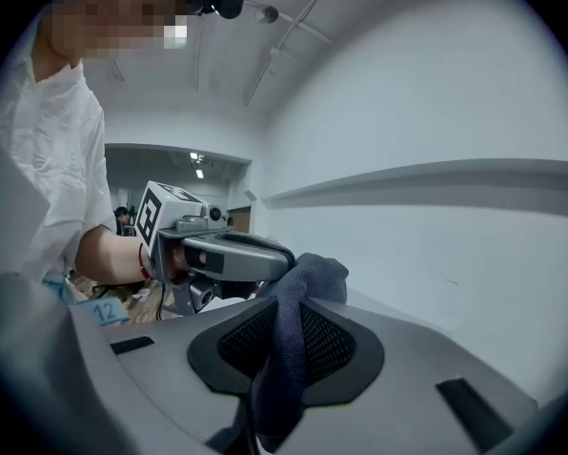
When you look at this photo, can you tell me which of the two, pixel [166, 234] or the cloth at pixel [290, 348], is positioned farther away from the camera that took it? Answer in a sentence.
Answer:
Of pixel [166, 234] and the cloth at pixel [290, 348], the one with the larger depth is pixel [166, 234].
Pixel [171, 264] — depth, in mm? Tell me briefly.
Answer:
Pixel [171, 264] lies at roughly 130 millimetres from the camera.
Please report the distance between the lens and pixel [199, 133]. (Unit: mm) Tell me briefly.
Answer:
Looking through the camera, pixel [199, 133] is about 1814 millimetres away.
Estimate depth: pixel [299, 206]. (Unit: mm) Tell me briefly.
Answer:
In camera coordinates, pixel [299, 206] has a depth of 1565 millimetres.
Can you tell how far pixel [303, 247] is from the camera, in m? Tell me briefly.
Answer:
Pixel [303, 247] appears at a camera distance of 1.463 metres.
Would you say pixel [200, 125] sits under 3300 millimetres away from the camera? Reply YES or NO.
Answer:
YES
